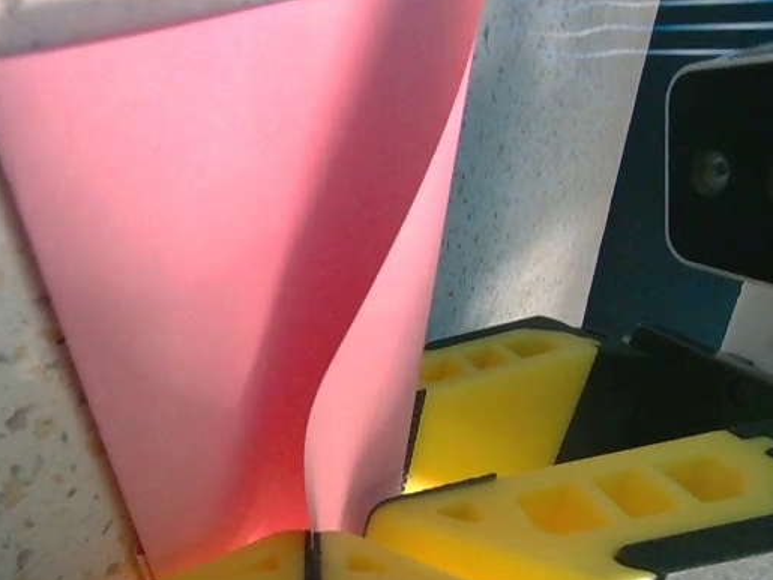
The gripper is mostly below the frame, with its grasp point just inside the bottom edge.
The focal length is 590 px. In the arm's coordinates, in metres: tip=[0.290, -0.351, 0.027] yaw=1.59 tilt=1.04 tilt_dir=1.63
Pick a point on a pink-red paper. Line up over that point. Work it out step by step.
Pink-red paper: pixel (230, 181)
Going straight down, the gripper lands at: (233, 525)
Offset right in the picture ≈ -0.003 m
Offset up in the picture ≈ 0.058 m
Picture right, in the arm's axes = (cos(yaw), sin(yaw)) = (cos(1.59), sin(1.59)) = (-0.019, 1.000)
Picture up, in the arm's axes = (-sin(yaw), cos(yaw)) = (-1.000, -0.019)
Move = offset right × picture right + offset up × picture up = -0.003 × (-0.019, 1.000) + 0.058 × (-1.000, -0.019) = (-0.058, -0.004) m
New position = tip + move = (0.290, -0.351) + (-0.058, -0.004) = (0.232, -0.355) m
Distance to move = √((-0.058)² + (-0.004)²) = 0.058 m
Lined up before the move (within 0.02 m)? 0.058 ≥ 0.02, so no
